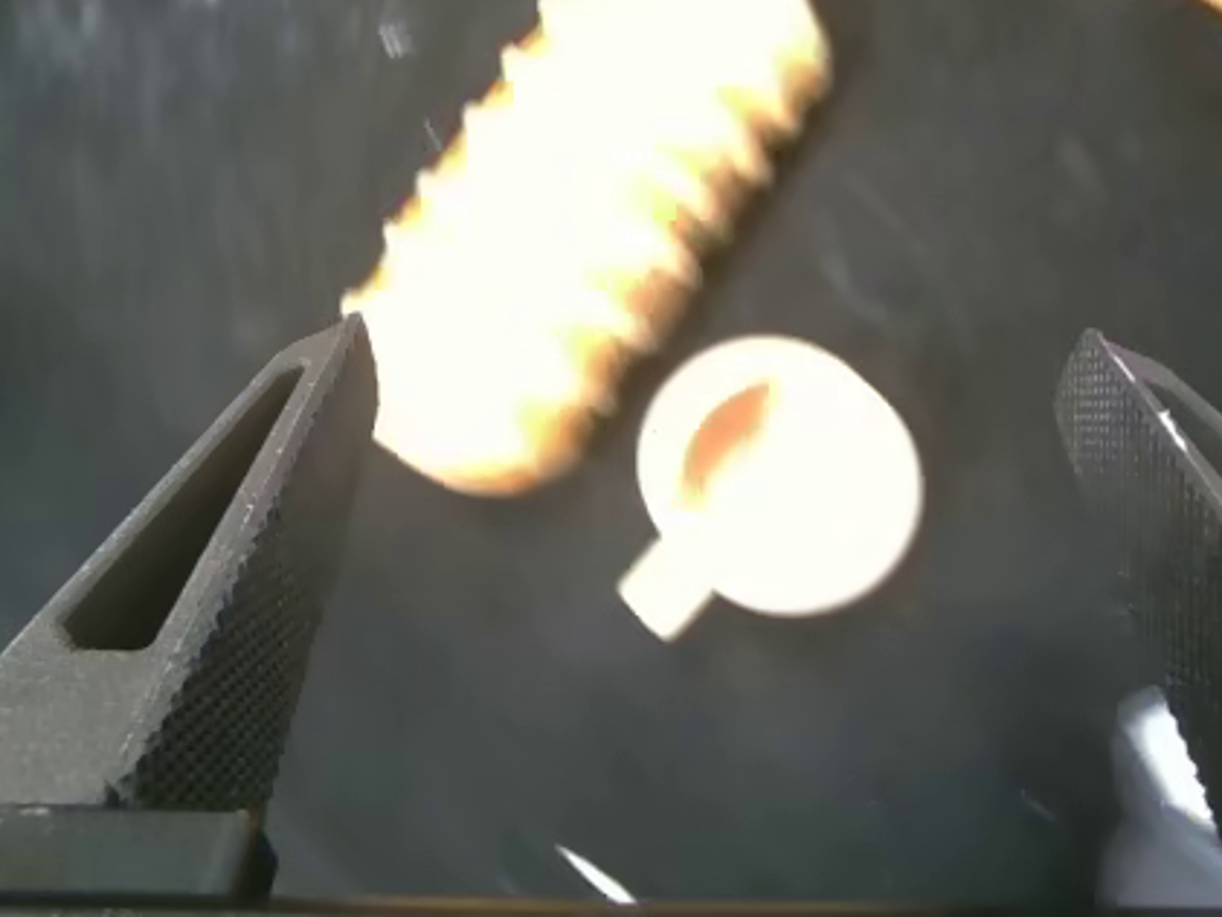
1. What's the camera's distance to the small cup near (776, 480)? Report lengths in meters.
0.227 meters, roughly.
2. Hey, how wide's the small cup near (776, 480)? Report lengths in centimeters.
Just about 6.1 centimeters.
